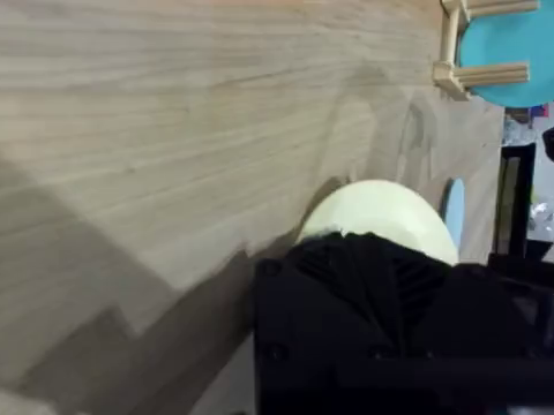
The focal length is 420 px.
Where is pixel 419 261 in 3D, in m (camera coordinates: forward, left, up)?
(0.172, -0.057, -0.021)

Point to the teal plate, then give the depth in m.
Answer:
(525, 46), 0.426 m

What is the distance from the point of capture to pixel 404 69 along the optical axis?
12.67 inches

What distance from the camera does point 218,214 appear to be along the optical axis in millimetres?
147

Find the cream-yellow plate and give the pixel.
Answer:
(376, 210)

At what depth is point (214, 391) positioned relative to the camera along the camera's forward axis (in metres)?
0.154

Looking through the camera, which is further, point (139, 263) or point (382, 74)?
point (382, 74)

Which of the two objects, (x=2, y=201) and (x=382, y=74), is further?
(x=382, y=74)

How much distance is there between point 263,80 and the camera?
0.163 m

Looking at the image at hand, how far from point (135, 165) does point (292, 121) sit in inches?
3.50

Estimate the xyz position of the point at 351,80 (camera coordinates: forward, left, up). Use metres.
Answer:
(0.237, -0.041, 0.071)

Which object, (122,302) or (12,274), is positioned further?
(122,302)

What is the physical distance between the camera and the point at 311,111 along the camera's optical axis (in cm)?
19.9

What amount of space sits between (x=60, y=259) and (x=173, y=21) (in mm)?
74

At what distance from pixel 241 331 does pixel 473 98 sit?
0.573 meters

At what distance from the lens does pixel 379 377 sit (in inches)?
4.25

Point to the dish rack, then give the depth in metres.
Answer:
[473,70], 0.398 metres

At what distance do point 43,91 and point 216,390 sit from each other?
0.388 ft

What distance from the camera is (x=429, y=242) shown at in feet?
0.724

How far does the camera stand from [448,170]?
0.510 meters
